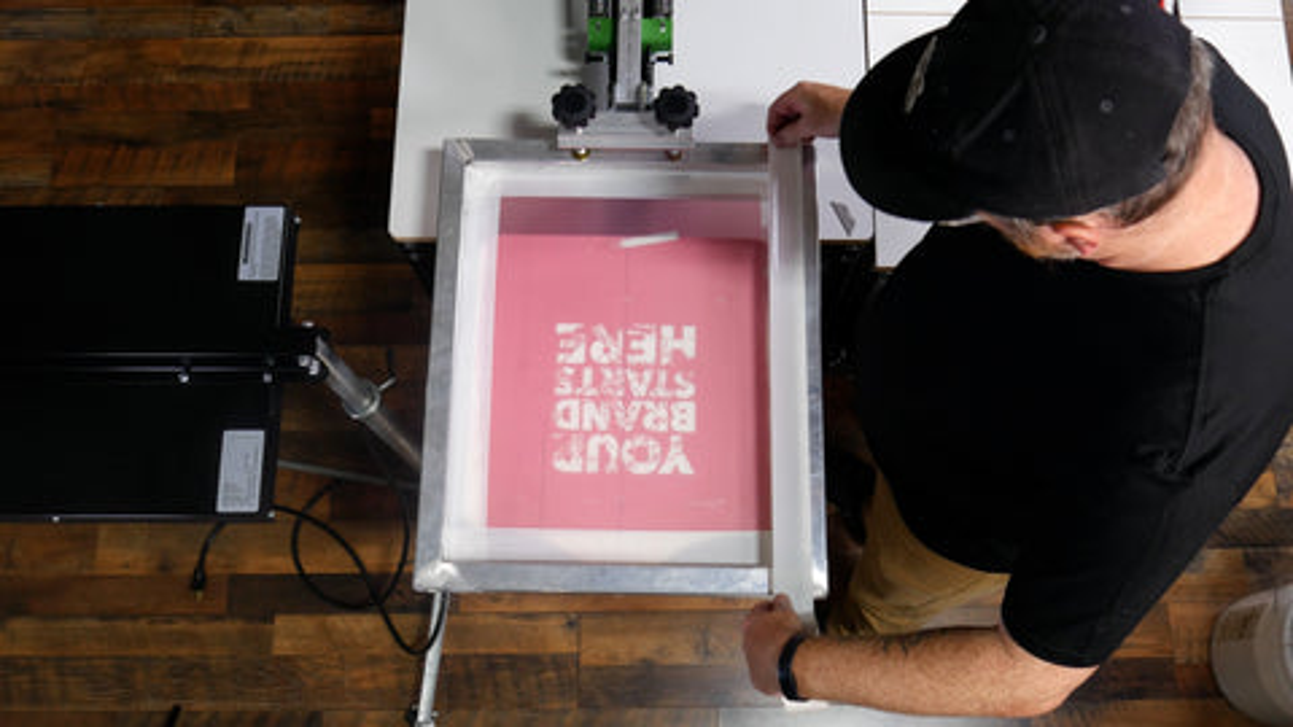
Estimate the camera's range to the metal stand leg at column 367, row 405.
1795 mm.

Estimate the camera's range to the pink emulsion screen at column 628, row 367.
1453 mm.

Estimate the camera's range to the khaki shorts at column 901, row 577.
1780 mm.

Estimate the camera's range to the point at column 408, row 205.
1660 mm.

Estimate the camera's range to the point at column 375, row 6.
2593 mm.

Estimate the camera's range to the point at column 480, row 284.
1470 mm.

